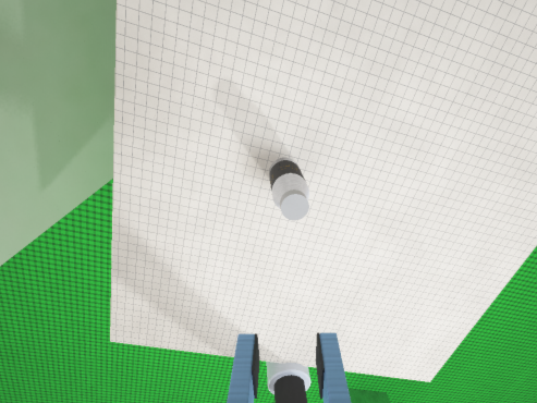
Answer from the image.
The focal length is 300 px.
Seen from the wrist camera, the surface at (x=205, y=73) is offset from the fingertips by 4 inches to the left.
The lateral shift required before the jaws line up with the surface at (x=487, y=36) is 9 inches to the right.
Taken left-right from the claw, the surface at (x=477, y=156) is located 11 inches to the right.
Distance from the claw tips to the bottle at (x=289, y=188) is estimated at 9 inches.
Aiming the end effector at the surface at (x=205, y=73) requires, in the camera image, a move up.
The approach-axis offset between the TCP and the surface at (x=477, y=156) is 14 inches.
